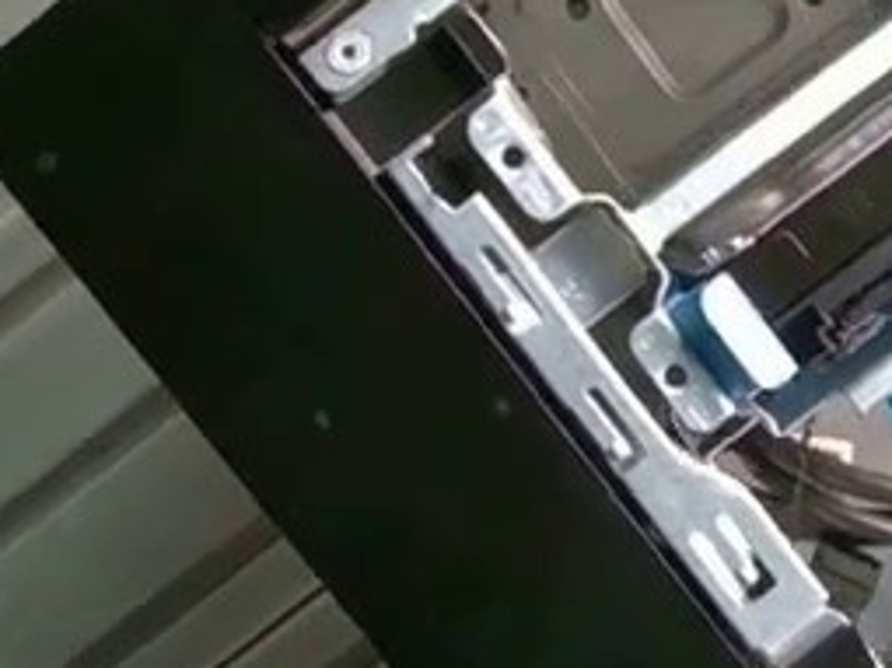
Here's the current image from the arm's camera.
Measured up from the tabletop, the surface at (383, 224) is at 176 mm.
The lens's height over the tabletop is 345 mm.
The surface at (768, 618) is 170 mm above the tabletop.
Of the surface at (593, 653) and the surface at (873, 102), the surface at (593, 653) is higher.
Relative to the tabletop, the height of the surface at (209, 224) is 176 mm.
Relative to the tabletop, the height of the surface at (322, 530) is 175 mm.
